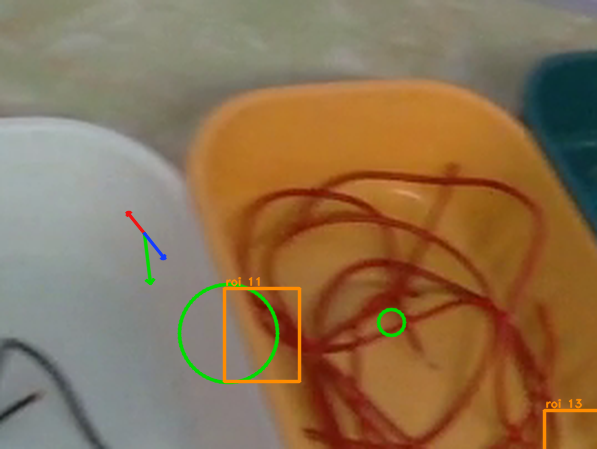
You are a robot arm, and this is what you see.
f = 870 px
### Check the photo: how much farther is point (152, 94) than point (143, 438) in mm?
96

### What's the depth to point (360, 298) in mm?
373

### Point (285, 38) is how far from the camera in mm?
459

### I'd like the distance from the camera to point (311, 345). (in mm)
332

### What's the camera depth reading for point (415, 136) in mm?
389

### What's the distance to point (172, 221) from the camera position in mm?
306

